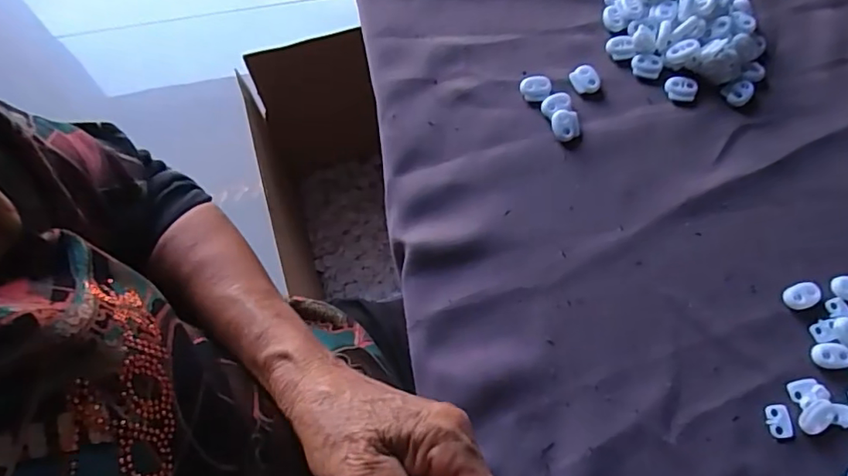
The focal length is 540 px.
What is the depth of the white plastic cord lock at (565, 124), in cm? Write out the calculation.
Edges: (565, 109), (565, 143)
Actual size ≈ 2.3 cm
Apparent size = 143 − 109 = 34 px
Distance from the camera = focal length × actual size / apparent size = 540 × 2.3 / 34 = 36.5 cm
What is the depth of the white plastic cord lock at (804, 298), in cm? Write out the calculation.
Edges: (782, 296), (822, 296)
Actual size ≈ 2.5 cm
Apparent size = 822 − 782 = 40 px
Distance from the camera = focal length × actual size / apparent size = 540 × 2.5 / 40 = 33.8 cm
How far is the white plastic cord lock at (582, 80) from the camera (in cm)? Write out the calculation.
Edges: (569, 79), (600, 80)
Actual size ≈ 2.3 cm
Apparent size = √((600 − 569)² + (80 − 79)²) = 31 px
Distance from the camera = focal length × actual size / apparent size = 540 × 2.3 / 31 = 40.1 cm
